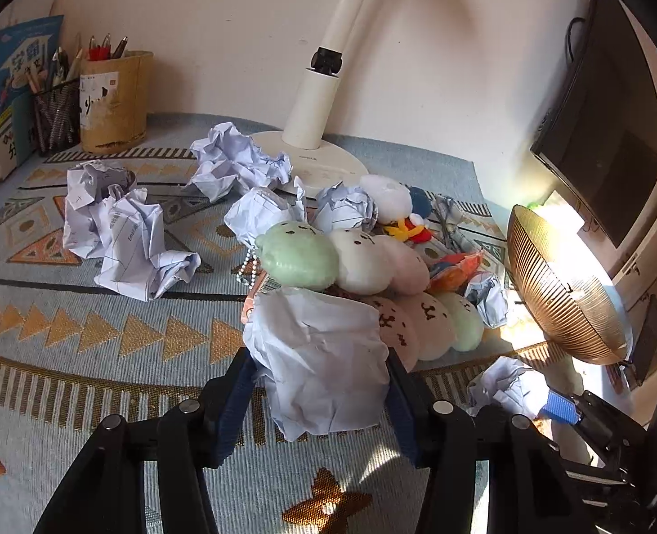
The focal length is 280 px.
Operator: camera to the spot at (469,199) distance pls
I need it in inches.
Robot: 17.3 inches.
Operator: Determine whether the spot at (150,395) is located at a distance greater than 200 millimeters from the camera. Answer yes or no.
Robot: no
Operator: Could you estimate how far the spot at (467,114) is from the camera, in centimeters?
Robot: The camera is 38.5 centimeters from the spot at (467,114).
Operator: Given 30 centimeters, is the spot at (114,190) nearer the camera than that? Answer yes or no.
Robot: yes
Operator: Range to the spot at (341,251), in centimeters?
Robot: Depth: 14.7 centimeters.
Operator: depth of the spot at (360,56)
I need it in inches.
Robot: It's 11.9 inches away.
